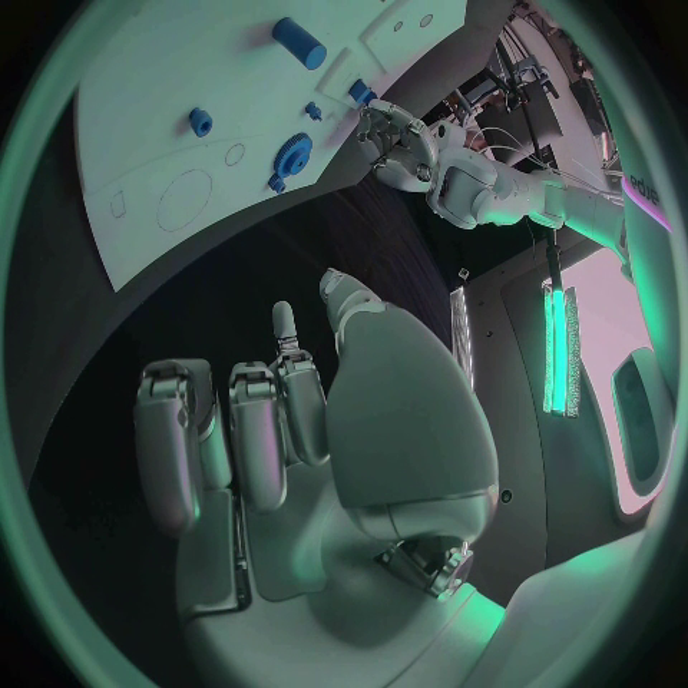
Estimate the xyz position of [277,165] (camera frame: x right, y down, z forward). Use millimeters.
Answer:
(-85, -195, 213)

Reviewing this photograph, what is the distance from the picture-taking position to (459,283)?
8.078 feet

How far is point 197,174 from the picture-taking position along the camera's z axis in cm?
12.6

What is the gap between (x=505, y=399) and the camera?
122.5 centimetres

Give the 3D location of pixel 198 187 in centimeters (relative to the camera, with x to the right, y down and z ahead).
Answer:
(-14.3, -12.7, 14.0)

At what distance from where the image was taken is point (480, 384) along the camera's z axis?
1.481 meters

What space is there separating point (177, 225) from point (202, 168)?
60 millimetres

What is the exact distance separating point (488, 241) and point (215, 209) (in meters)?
2.956

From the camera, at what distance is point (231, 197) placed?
7.84 inches

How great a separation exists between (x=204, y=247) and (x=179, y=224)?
0.362ft

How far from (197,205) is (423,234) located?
9.375 feet

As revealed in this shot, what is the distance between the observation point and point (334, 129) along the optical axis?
246 mm

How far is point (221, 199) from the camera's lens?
0.187m

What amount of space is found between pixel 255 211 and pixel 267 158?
0.133 meters

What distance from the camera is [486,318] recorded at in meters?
1.797

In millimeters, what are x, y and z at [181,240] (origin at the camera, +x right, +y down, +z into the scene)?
(-190, -99, 172)

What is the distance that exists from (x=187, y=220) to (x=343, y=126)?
276 mm

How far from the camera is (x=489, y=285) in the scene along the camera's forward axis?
199.9cm
